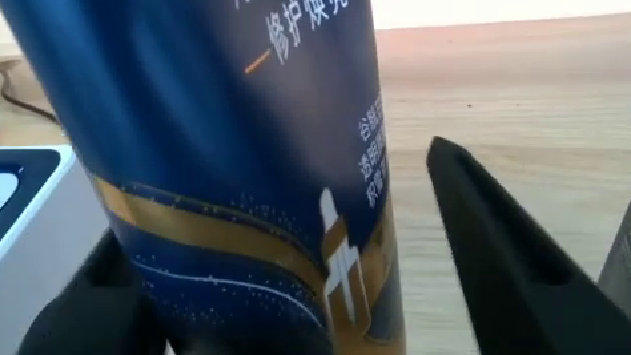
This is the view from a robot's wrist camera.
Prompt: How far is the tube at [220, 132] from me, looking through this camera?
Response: 54 mm

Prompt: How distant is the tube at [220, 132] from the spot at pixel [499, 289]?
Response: 64 mm

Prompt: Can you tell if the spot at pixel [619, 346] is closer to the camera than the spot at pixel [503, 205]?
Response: yes

